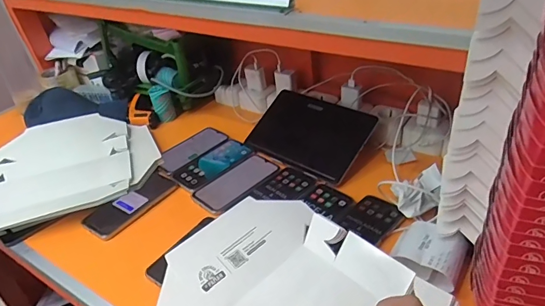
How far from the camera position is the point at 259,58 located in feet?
3.257

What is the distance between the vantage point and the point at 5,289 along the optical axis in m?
1.285

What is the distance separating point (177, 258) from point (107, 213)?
0.748ft

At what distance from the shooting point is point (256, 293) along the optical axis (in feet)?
1.970

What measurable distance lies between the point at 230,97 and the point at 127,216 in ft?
1.440

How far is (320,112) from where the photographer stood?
0.881 metres

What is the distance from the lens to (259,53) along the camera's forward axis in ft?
3.236

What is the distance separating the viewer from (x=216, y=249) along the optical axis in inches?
24.59

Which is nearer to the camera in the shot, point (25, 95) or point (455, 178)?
point (455, 178)

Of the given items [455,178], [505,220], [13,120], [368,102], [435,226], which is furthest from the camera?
[13,120]

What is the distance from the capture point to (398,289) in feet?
1.822

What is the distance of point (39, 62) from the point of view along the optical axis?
118.8 centimetres

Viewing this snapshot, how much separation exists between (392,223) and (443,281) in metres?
0.144

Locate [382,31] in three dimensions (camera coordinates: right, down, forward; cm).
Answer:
(14.9, -16.5, 56.2)

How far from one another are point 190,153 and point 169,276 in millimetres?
357

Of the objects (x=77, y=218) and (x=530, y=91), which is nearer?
(x=530, y=91)

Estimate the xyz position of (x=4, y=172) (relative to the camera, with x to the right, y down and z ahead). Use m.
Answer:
(-0.557, 0.040, 0.859)

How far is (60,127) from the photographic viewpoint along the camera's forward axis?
3.228 feet

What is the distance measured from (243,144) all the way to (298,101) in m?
0.156

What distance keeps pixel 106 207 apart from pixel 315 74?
0.560 metres

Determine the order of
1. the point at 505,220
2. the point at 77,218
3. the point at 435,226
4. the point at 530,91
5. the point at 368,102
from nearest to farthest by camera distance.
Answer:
the point at 530,91 → the point at 505,220 → the point at 435,226 → the point at 77,218 → the point at 368,102

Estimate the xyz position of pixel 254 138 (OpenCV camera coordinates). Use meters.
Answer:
(-0.044, -0.034, 0.984)

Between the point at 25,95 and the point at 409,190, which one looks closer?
the point at 409,190
